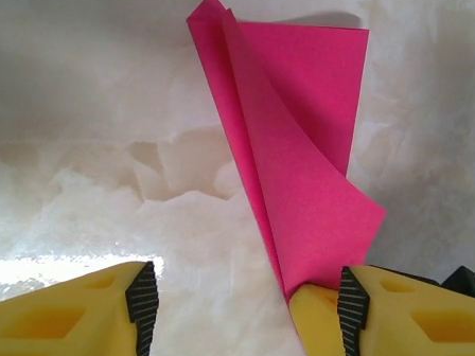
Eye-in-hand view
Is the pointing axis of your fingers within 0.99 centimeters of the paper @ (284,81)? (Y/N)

N.

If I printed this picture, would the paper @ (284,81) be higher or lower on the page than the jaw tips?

Higher.

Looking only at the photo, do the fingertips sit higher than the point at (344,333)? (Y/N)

Y.

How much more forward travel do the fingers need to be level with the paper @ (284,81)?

82 millimeters.

